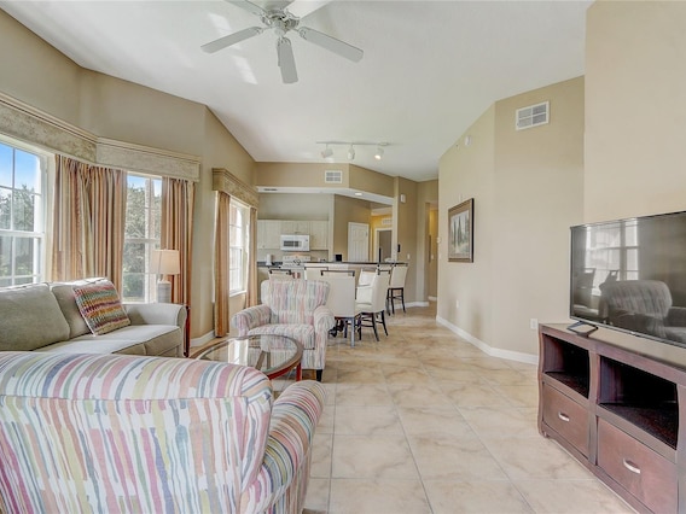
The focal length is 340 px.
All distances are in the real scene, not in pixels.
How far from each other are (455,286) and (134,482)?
4892mm

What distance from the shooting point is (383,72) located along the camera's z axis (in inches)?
130

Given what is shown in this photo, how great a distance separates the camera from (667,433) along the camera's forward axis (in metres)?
1.41

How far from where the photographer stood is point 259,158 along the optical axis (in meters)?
6.55

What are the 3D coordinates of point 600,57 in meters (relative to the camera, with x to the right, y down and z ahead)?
(1.73, -1.34, 2.26)

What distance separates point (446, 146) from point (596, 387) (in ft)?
14.9

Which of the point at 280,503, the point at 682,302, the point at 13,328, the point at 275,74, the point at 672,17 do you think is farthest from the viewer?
the point at 275,74

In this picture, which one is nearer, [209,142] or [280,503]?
[280,503]

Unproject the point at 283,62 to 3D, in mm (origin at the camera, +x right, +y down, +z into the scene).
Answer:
(-444, -1453, 2527)

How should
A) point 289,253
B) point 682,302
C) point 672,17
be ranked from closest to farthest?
point 682,302 → point 672,17 → point 289,253

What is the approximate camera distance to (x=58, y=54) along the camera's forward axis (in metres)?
3.12

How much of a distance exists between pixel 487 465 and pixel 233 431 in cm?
172

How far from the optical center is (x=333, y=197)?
25.2 ft

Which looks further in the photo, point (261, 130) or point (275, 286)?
point (261, 130)

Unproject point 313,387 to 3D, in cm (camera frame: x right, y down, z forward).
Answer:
(-12, 52, 135)

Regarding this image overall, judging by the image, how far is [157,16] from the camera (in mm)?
2567

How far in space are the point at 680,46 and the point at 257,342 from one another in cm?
312

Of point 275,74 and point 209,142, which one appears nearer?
point 275,74

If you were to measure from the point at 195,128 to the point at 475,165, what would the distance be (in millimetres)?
3584

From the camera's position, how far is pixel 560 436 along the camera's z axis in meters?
1.99

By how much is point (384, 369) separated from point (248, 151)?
14.9 feet

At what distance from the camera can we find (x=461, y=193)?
16.4 ft

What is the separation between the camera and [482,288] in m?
4.20
